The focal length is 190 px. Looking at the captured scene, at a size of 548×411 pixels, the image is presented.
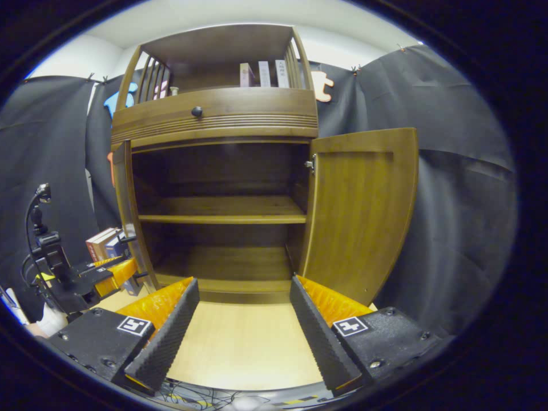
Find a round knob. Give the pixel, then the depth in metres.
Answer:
(196,111), 0.348 metres

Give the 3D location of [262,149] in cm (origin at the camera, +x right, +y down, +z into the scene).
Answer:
(-4.4, -26.7, 74.0)

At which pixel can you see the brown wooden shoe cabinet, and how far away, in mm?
(221, 120), 376 mm

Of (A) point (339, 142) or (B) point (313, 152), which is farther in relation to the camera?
(B) point (313, 152)

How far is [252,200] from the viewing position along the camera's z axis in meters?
0.641

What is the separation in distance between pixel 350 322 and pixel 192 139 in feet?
1.523

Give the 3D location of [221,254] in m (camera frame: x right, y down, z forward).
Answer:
(-0.232, 0.249, 0.765)

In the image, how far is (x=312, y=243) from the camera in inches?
17.88

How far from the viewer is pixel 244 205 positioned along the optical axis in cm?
57.8

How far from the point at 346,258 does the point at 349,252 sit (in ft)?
0.056

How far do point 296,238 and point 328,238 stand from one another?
0.248 metres

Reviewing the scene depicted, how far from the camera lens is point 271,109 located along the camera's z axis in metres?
0.382

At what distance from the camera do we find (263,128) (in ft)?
1.286

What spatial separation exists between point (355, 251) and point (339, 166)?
0.172 m

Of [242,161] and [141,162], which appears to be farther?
[242,161]

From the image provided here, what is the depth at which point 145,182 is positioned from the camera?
0.543 m

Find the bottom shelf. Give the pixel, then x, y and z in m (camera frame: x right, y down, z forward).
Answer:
(221, 262), at (-0.214, 0.272, 0.702)

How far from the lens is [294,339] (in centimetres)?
41.1

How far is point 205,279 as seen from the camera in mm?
582
